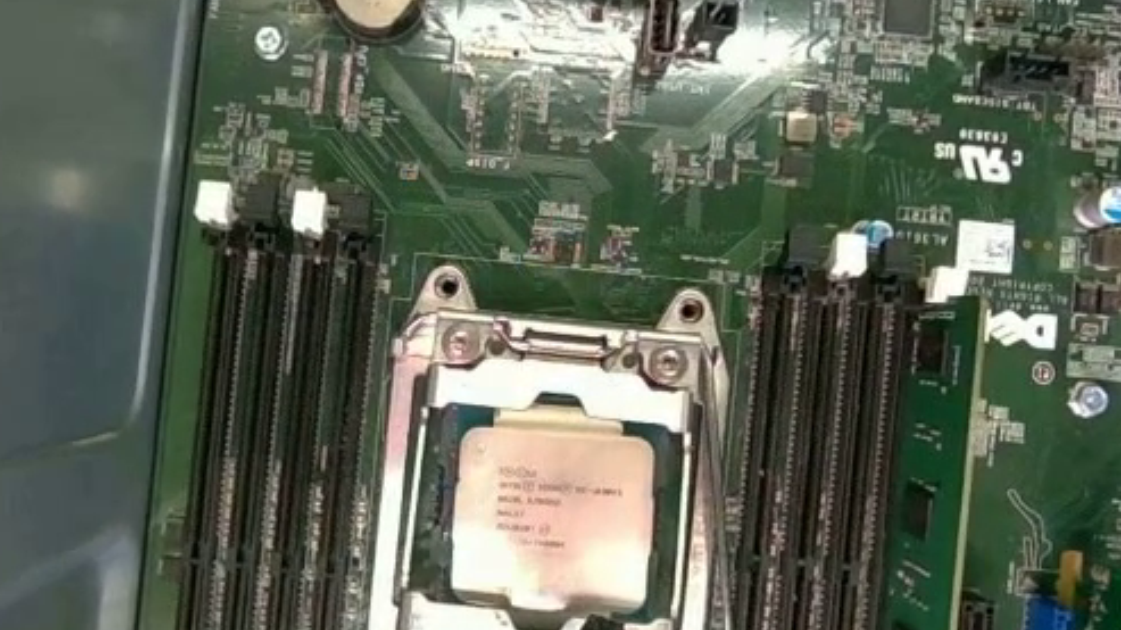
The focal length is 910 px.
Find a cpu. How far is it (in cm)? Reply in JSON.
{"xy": [549, 515], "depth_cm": 19.7}
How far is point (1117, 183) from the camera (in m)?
0.206
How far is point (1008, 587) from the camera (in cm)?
20.5
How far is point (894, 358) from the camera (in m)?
0.200
